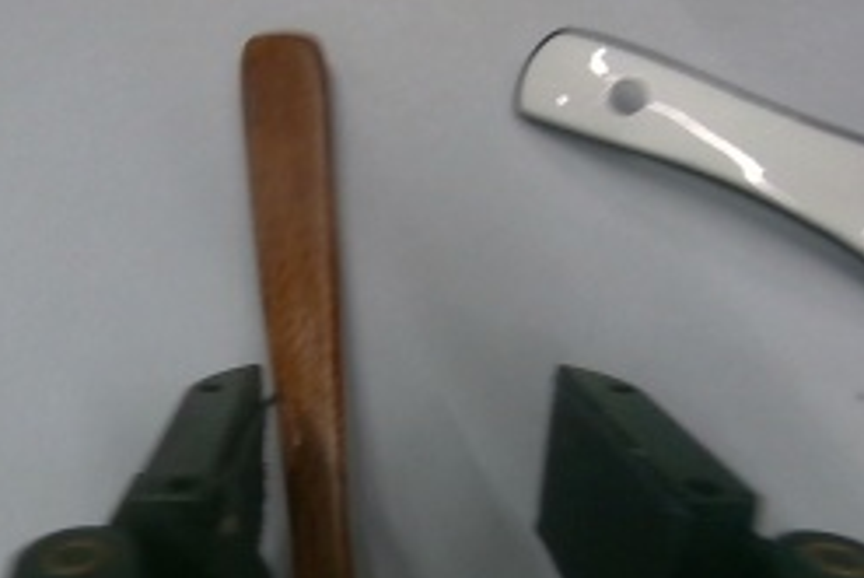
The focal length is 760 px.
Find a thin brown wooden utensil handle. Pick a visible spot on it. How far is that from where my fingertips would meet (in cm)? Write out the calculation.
Where the fingertips would meet: at (391, 432), depth ≈ 11.2 cm
Thin brown wooden utensil handle: at (285, 78), depth ≈ 14.0 cm
Forward = object depth - fingertip depth = 14.0 - 11.2 = 2.8 cm
Right of the fingertips ≈ -1.7 cm
Down from the fingertips ≈ -6.3 cm
Distance = sqrt(forward^2 + right^2 + down^2) = sqrt(2.8^2 + (-1.7)^2 + (-6.3)^2) = 7.1 cm
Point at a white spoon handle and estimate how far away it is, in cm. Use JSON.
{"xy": [606, 92], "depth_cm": 13.1}
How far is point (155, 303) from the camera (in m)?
0.13
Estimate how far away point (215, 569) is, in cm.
7.3
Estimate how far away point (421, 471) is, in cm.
12.1
